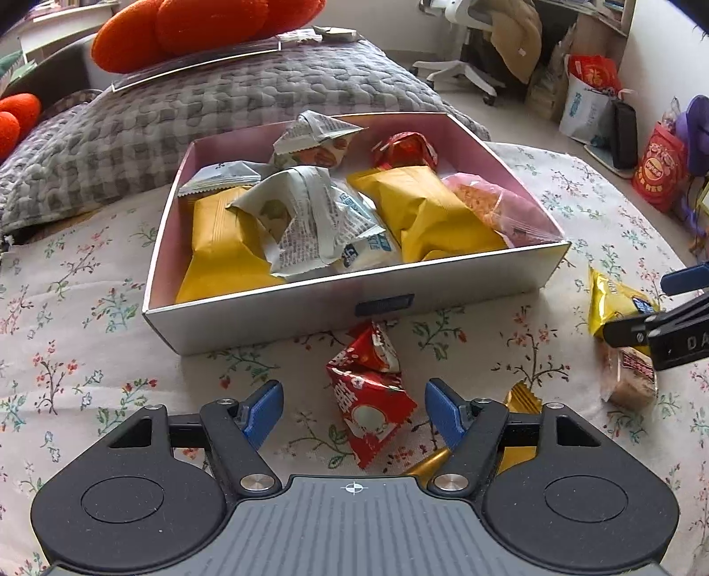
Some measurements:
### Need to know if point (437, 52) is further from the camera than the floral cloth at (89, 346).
Yes

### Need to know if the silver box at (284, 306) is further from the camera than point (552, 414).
Yes

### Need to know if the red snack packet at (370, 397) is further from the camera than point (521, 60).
No

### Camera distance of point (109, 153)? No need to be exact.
About 24 centimetres

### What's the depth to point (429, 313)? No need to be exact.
About 20 centimetres

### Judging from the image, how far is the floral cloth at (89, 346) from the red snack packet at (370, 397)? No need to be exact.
About 19 centimetres

